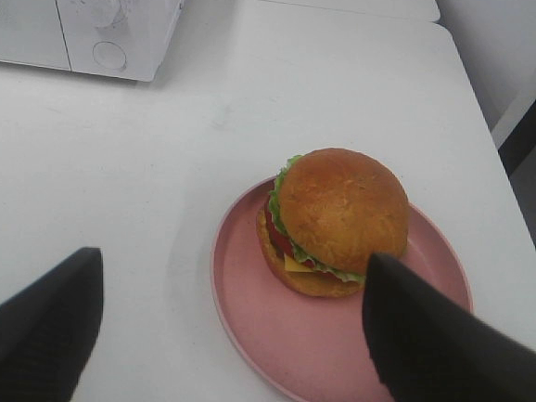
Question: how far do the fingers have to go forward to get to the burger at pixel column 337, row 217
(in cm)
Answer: ~18.1 cm

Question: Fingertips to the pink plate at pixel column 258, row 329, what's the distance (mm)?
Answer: ~243 mm

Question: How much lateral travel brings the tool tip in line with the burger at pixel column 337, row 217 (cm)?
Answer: right: 7.1 cm

